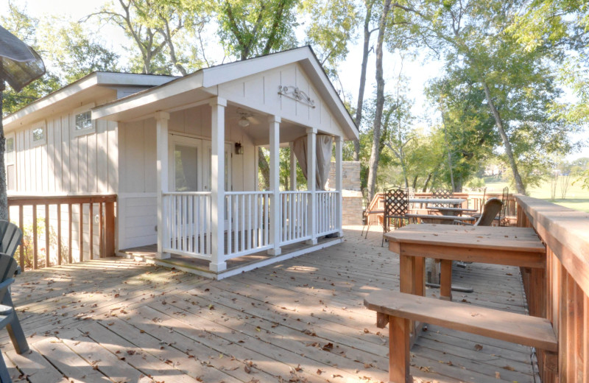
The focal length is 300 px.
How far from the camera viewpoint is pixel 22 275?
12.9 ft

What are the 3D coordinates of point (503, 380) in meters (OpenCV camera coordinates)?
(1.27, 1.15, 1.79)

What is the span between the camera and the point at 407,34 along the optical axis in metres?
15.8

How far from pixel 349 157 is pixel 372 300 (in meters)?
19.3

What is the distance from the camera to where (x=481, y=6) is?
14.6 metres

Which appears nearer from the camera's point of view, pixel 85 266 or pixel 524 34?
pixel 85 266

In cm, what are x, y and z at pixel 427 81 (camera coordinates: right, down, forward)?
(853, -707, 1895)

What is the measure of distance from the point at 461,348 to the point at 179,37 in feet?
57.0

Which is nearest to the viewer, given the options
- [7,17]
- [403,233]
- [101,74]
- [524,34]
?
[403,233]

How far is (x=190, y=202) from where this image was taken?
13.7 ft

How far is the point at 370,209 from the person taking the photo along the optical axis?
1029 cm

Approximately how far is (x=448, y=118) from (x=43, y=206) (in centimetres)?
1963

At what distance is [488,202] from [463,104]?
16387mm

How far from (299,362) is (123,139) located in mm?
4597

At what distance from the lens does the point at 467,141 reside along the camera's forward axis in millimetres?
17109

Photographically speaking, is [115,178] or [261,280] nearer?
[261,280]

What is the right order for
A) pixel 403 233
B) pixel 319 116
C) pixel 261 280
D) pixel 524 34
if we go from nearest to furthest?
1. pixel 403 233
2. pixel 261 280
3. pixel 319 116
4. pixel 524 34

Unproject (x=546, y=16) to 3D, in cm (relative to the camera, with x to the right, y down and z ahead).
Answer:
(699, -484, 818)

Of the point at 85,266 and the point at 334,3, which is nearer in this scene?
the point at 85,266

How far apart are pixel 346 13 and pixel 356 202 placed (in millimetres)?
10663

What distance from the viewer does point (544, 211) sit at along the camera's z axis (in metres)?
1.57

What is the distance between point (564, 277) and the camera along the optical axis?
110cm

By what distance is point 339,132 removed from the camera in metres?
6.66
